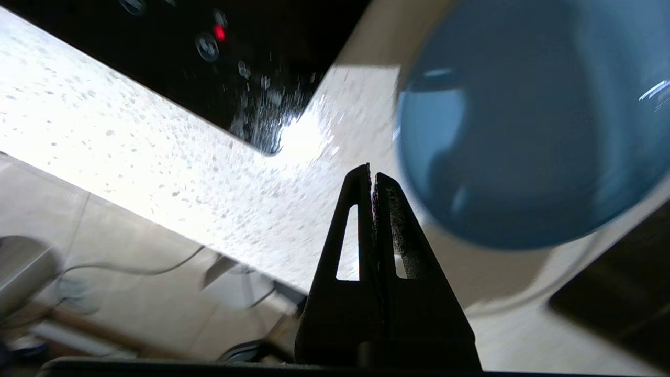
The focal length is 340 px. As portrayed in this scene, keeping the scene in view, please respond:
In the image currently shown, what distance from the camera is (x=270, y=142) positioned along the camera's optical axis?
243 mm

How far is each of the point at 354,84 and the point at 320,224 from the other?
0.111 metres

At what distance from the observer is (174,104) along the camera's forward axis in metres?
0.229

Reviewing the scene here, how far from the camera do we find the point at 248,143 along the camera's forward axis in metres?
0.241

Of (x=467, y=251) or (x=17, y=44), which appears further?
(x=467, y=251)

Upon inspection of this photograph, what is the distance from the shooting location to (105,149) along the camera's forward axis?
241 mm

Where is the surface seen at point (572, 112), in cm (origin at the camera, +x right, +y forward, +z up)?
(16.5, 23.5, 5.7)

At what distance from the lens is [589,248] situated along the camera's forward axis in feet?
0.965

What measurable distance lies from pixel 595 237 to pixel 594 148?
3.39 inches

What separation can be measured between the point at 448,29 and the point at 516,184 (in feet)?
0.411

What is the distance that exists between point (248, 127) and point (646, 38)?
267 mm

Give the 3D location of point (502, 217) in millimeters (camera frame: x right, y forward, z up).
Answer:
(130, 265, -19)

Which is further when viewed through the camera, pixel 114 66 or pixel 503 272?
pixel 503 272

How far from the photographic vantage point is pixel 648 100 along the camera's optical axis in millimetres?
234

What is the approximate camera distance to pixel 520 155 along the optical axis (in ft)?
0.810

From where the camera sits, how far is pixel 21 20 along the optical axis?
202 millimetres

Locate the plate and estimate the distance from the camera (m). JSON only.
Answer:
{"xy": [528, 120], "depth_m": 0.236}
